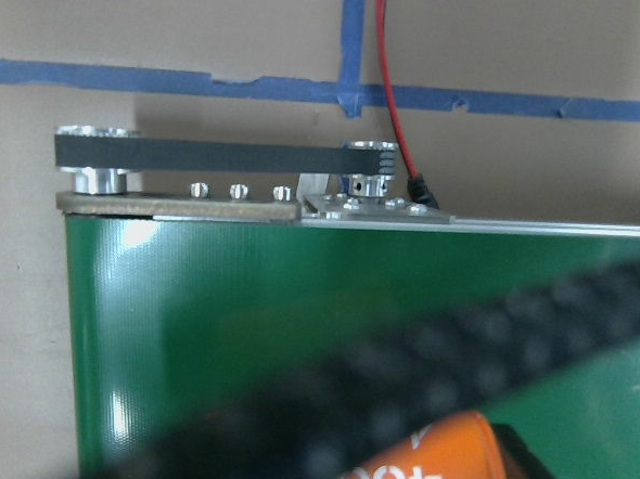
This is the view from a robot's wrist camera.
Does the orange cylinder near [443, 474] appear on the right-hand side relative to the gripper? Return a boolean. True
